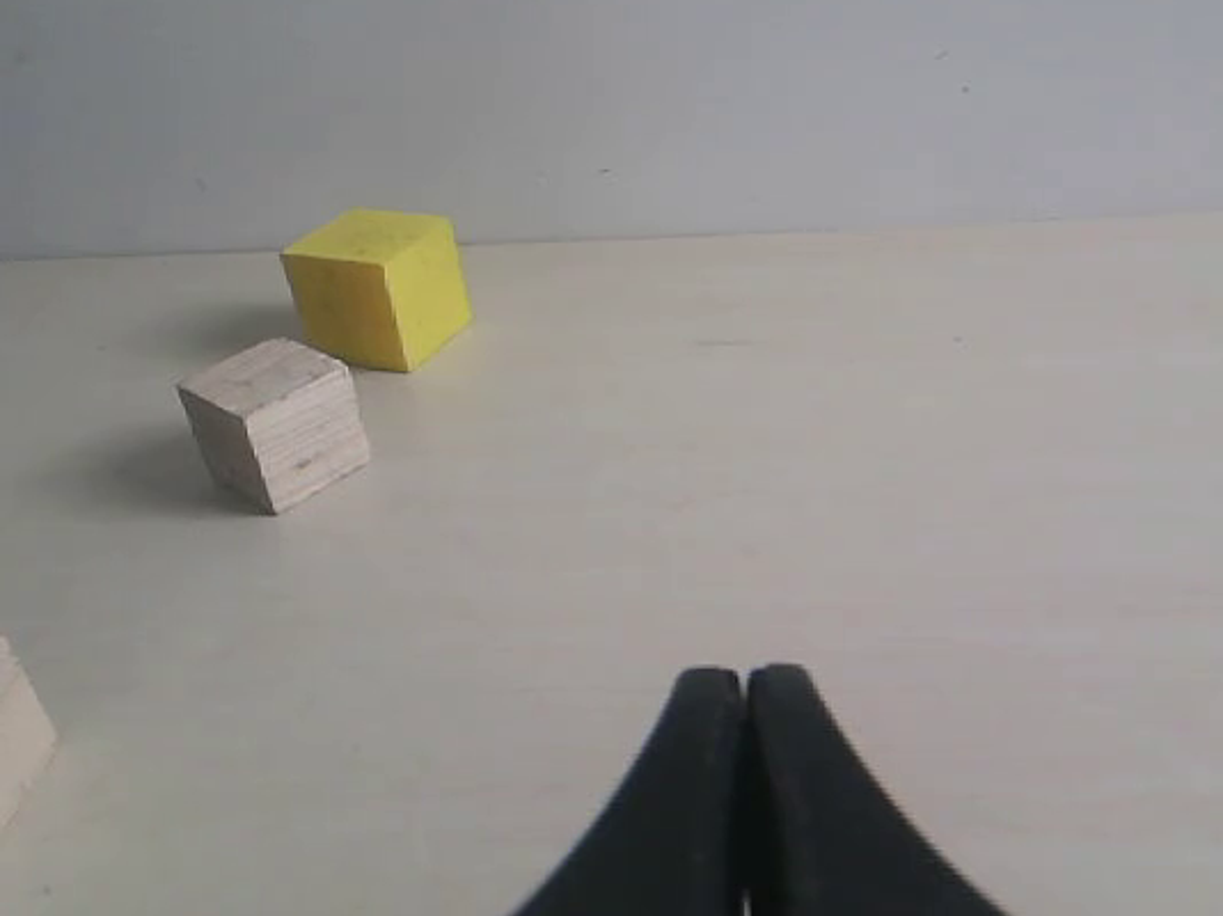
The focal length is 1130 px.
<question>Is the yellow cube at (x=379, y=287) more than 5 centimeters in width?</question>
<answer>Yep.</answer>
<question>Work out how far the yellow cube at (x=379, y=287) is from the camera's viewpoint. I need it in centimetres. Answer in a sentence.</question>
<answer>The distance between the lens and the yellow cube at (x=379, y=287) is 55 centimeters.</answer>
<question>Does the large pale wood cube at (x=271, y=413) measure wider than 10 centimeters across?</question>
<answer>Nope.</answer>
